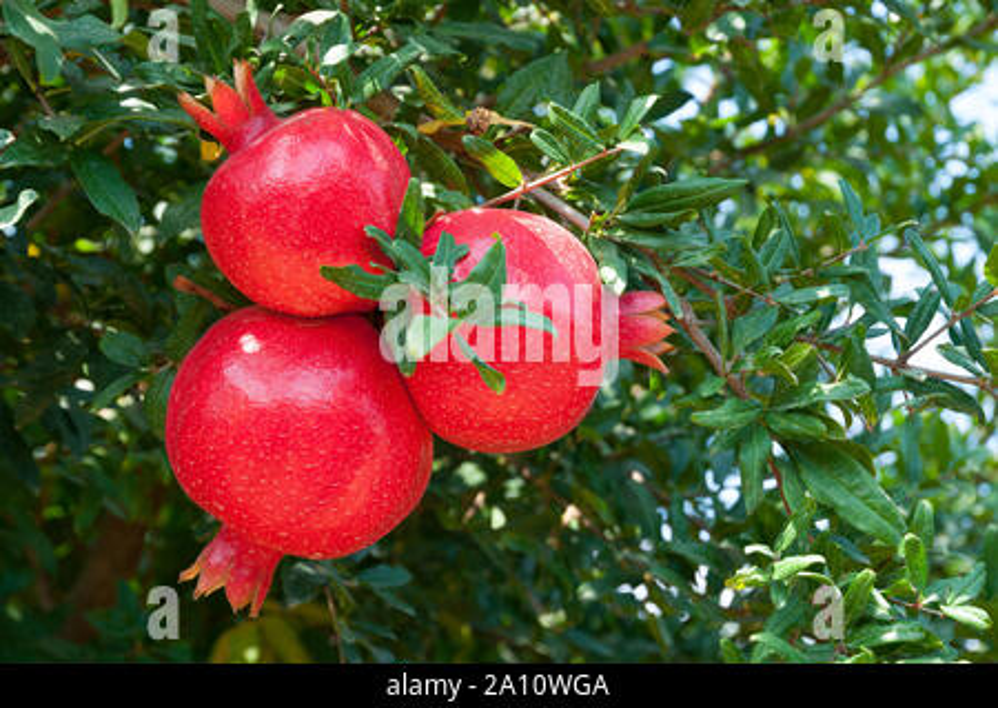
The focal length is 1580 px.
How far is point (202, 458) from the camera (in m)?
0.526
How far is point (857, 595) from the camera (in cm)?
53.7
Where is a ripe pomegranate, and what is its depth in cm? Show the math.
Position in the image: (291, 444)
Endpoints: (251, 613), (322, 320)
Span in pixels = √((322 − 251)² + (613 − 320)²) = 301 px
Actual span ≈ 10.0 cm
Depth = focal length × actual span ÷ span in pixels = 1580 × 10.0 ÷ 301 = 52.5 cm
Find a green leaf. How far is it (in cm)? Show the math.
Position in the image: (848, 489)
Endpoints: (795, 442), (901, 535)
Span in pixels = √((901 − 795)² + (535 − 442)²) = 141 px
Actual span ≈ 5.0 cm
Depth = focal length × actual span ÷ span in pixels = 1580 × 5.0 ÷ 141 = 56.0 cm
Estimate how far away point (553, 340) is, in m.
0.516
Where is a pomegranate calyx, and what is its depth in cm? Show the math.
Position in the image: (233, 571)
Endpoints: (194, 562), (271, 578)
Span in pixels = √((271 − 194)² + (578 − 562)²) = 79 px
Actual span ≈ 2.8 cm
Depth = focal length × actual span ÷ span in pixels = 1580 × 2.8 ÷ 79 = 56.0 cm
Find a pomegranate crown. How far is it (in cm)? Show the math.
Position in the image: (231, 109)
Endpoints: (180, 94), (278, 120)
Span in pixels = √((278 − 180)² + (120 − 94)²) = 101 px
Actual span ≈ 3.5 cm
Depth = focal length × actual span ÷ span in pixels = 1580 × 3.5 ÷ 101 = 54.8 cm
